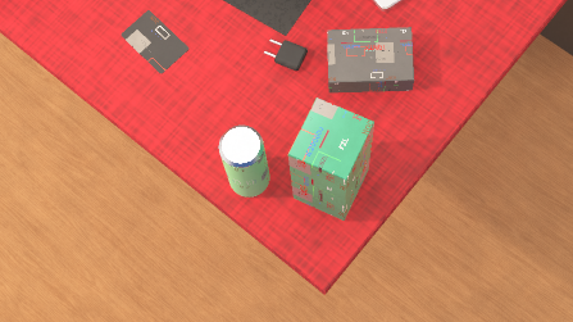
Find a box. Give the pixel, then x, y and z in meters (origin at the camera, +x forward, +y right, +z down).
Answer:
(331, 158), at (1.078, 0.050, -0.003)

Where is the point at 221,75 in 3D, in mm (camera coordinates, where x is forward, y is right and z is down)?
(1310, -89, -116)

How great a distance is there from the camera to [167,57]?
4.333 ft

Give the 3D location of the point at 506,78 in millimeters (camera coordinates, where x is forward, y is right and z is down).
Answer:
(2282, 511, -191)

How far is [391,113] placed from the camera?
1.282 metres

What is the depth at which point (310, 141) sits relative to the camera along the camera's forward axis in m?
1.085

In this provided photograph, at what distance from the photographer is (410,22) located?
1.322 meters

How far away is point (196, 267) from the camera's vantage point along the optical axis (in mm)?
2172

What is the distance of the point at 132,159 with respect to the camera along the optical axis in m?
2.259

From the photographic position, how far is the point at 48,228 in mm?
2215

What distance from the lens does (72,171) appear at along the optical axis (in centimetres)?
225.6
